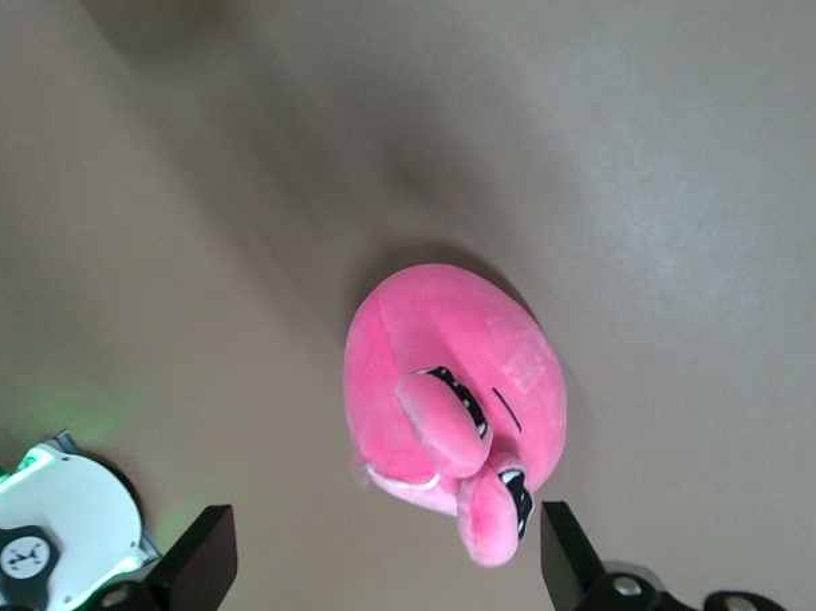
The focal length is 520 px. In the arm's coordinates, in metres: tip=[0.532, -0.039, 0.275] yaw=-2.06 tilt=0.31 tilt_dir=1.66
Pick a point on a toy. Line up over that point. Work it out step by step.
Toy: pixel (454, 403)
Going straight down, the gripper lands at: (472, 350)
Gap right in the image: about 0.002 m
Gap up in the image: about -0.007 m
Image right, in the arm's axes = (cos(yaw), sin(yaw)) = (cos(-2.06), sin(-2.06)) = (-0.470, -0.883)
Image up, in the arm's axes = (-sin(yaw), cos(yaw)) = (0.883, -0.470)
Move = gap right * image right + gap up * image up = 0.002 * (-0.470, -0.883) + (-0.007) * (0.883, -0.470) = (-0.007, 0.002) m
Target = tip + move = (0.532, -0.039) + (-0.007, 0.002) = (0.525, -0.037) m
Length of the move = sqrt((-0.007)^2 + 0.002^2) = 0.007 m
Already lined up (within 0.02 m)? 0.007 < 0.02, so yes
